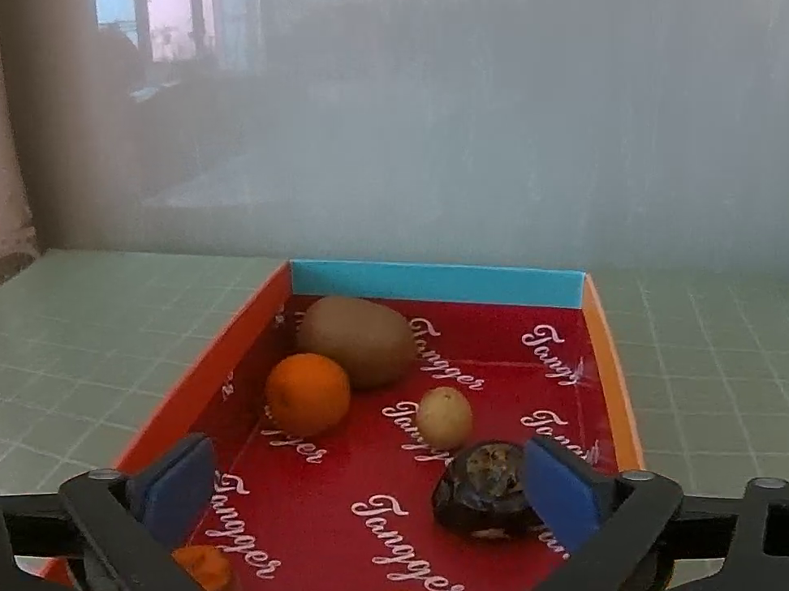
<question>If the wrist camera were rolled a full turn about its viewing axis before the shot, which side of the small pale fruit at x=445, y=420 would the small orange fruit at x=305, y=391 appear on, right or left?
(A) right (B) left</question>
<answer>(B)</answer>
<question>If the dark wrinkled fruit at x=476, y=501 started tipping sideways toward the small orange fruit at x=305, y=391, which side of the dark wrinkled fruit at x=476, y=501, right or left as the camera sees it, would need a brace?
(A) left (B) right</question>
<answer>(A)</answer>
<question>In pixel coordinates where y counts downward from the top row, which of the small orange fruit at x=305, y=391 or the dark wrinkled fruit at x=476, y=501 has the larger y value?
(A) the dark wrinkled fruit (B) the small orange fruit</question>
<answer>(A)</answer>
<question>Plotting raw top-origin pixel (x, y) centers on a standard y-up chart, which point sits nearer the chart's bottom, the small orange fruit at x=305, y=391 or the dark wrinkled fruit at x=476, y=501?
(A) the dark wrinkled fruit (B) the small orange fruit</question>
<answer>(B)</answer>
